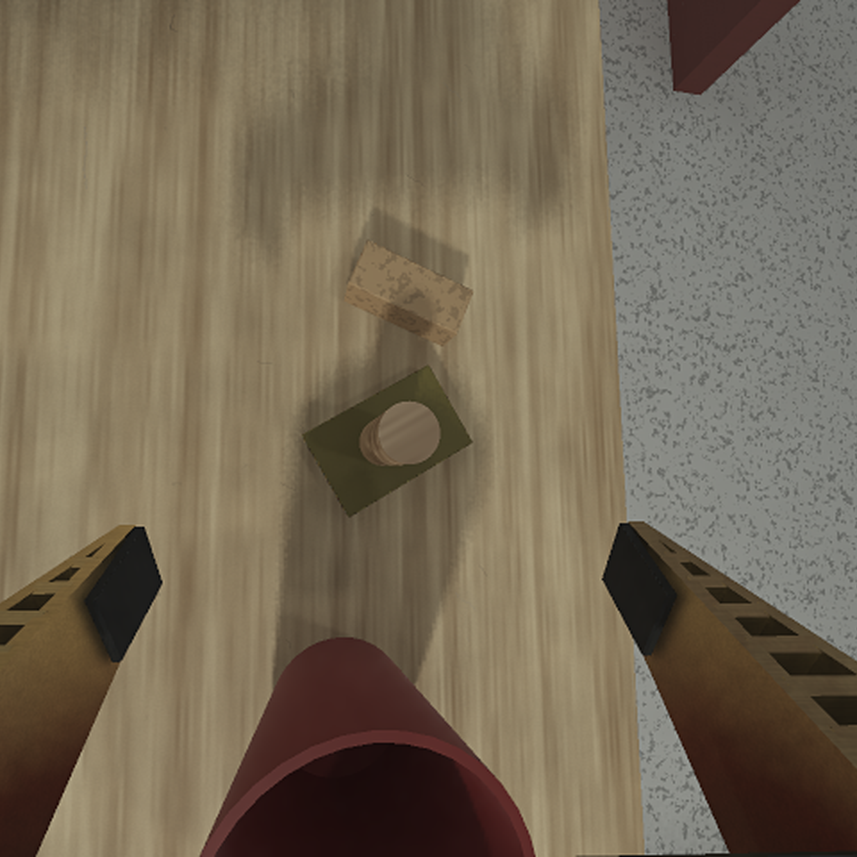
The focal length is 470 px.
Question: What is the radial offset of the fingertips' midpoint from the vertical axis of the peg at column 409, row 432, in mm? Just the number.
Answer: 36

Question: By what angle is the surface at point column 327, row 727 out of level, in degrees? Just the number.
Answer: 83

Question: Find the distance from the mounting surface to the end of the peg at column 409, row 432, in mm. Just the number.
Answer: 58

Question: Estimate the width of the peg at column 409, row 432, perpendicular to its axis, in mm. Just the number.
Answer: 21

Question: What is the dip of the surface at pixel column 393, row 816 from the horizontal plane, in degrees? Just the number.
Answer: 82

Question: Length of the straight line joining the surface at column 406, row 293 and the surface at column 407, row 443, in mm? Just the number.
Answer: 87

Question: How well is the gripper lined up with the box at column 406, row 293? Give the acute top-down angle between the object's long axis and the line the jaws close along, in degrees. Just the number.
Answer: 22

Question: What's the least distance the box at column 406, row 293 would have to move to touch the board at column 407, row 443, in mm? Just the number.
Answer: 16

